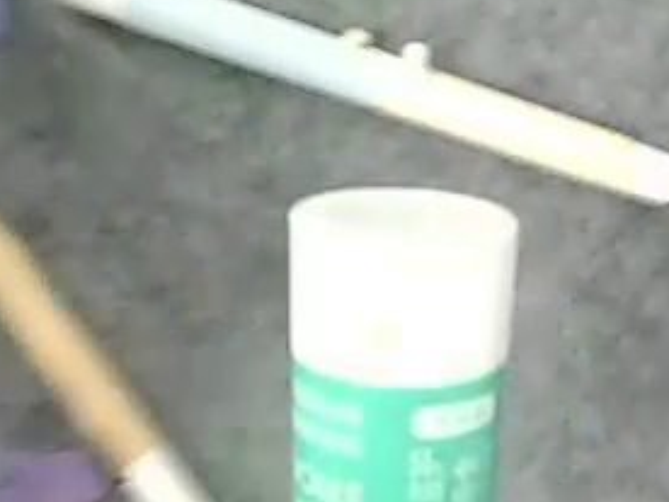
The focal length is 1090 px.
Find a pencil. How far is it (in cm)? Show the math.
Position in the image: (54, 331)
Opposite edges: (52, 390), (106, 353)
Size in the image = √((106 - 52)² + (390 - 353)²) = 65 px
Actual size ≈ 1.4 cm
Depth = focal length × actual size / size in the image = 1090 × 1.4 / 65 = 23.5 cm
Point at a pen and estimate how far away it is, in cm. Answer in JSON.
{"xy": [369, 76], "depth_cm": 24.5}
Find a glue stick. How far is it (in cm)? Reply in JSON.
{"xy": [403, 362], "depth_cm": 10.2}
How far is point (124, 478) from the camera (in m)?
0.247
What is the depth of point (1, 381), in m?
0.242
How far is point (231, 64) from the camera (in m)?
0.245
